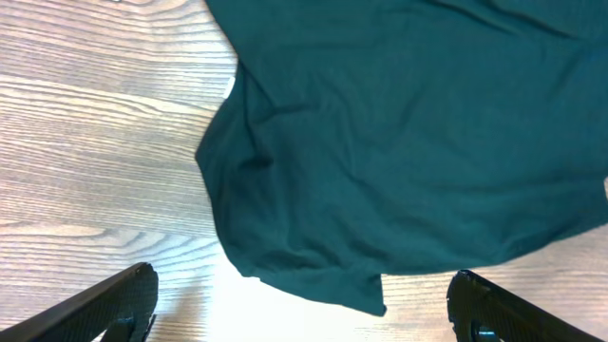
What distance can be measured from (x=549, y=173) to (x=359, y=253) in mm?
309

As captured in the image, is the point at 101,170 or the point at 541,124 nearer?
the point at 101,170

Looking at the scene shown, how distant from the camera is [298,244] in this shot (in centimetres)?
40.6

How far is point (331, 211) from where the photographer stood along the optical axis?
41.2cm

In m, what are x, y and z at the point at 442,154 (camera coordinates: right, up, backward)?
(0.186, 0.024, -0.418)

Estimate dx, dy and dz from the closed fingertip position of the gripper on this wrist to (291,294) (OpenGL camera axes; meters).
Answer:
(-0.019, -0.136, -0.329)

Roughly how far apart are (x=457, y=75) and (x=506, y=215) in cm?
22.1

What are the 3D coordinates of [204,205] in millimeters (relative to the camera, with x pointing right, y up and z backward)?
(-125, -42, -383)

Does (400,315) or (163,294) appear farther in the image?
(400,315)

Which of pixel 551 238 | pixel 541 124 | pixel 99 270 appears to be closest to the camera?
pixel 99 270

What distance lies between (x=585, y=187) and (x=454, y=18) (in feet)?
1.099

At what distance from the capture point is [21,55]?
0.322 meters

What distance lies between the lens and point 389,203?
0.422 metres

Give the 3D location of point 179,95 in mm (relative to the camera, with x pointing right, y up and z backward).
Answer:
(-146, 88, -355)

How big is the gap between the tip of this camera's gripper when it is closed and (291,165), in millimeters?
300

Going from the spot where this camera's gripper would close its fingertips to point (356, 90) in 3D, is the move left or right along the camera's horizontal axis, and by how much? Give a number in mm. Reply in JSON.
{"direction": "right", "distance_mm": 64}

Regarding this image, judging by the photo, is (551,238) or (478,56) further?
(551,238)

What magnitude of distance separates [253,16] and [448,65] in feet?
0.832

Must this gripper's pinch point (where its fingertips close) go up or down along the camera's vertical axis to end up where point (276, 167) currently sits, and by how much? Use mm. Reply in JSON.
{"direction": "up", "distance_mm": 39}

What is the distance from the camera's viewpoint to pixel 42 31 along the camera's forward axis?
32.1 centimetres

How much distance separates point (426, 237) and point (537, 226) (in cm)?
18.4

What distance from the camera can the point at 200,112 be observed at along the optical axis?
0.363m

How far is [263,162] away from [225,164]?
0.151ft

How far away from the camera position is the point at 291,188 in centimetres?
39.7

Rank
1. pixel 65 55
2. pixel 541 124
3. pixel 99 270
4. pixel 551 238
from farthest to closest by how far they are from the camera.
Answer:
1. pixel 551 238
2. pixel 541 124
3. pixel 99 270
4. pixel 65 55

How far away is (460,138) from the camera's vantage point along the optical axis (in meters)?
0.418

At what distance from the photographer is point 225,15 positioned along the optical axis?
34.8 cm
